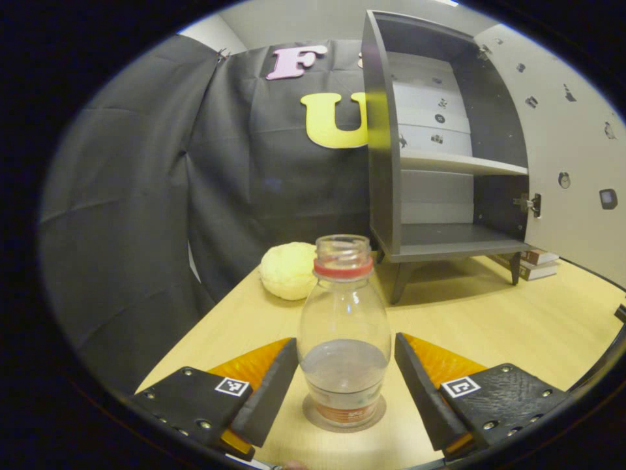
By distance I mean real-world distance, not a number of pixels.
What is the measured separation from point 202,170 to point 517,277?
1.22 metres

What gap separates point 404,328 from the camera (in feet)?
1.11

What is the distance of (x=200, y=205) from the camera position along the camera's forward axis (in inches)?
31.79

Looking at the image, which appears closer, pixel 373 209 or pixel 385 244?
pixel 385 244

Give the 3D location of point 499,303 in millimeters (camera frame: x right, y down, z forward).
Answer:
(437, 189, 320)

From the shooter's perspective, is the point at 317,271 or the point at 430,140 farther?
the point at 430,140

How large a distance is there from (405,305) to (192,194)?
91.7 centimetres

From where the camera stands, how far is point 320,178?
765 mm

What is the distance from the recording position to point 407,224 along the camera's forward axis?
607 millimetres

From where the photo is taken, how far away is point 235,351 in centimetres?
30.5

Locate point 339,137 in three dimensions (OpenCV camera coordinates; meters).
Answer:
(0.089, -0.432, 0.725)

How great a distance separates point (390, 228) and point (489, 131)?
540 mm

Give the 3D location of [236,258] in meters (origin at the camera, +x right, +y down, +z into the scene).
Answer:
(-0.341, 0.113, 0.870)

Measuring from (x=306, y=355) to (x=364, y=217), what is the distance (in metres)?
0.72

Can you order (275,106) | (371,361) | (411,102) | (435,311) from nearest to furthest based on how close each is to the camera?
(371,361) < (435,311) < (411,102) < (275,106)

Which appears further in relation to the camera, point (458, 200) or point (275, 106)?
point (275, 106)

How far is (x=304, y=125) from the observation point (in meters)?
0.74

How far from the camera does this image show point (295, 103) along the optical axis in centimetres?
72.8

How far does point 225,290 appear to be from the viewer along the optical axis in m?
0.92

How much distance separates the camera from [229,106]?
73.6cm

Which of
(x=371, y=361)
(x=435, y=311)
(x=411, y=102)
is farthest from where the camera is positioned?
(x=411, y=102)

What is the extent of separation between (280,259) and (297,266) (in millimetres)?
51

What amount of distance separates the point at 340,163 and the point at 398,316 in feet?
2.07
